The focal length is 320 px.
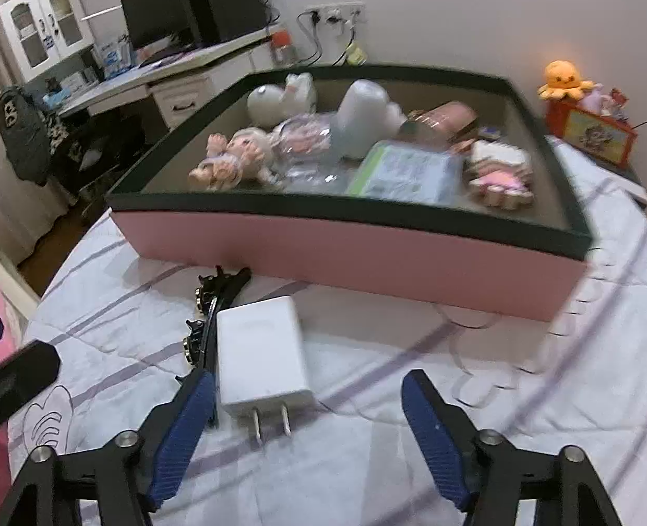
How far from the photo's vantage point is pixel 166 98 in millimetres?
970

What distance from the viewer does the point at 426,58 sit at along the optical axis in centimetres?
102.3

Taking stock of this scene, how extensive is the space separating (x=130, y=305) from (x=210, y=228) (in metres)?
0.081

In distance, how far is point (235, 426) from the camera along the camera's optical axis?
0.126m

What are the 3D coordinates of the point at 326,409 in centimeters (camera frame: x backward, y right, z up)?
(-12.8, 0.2, -6.3)

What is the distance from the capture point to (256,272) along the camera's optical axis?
0.183 m

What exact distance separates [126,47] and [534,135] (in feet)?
7.192

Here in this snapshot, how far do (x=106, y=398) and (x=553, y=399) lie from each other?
23.0 cm

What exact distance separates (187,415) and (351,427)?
70mm

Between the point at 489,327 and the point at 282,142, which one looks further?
the point at 282,142

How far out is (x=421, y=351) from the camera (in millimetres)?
141

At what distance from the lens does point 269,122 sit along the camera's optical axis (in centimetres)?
30.2

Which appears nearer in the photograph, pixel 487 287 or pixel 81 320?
pixel 487 287

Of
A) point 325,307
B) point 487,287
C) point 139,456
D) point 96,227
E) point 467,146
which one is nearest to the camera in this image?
point 139,456

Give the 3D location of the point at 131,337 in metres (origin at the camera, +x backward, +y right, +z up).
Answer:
(-0.164, -0.114, -0.042)

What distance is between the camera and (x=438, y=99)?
27.6 cm

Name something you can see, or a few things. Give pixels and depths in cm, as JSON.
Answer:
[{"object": "black jewelled hair clip", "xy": [206, 321], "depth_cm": 15.5}, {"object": "pink tray", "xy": [364, 253], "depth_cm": 14.5}, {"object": "white plug charger", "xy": [263, 353], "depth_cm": 13.0}]

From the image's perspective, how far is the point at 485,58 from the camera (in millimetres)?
911
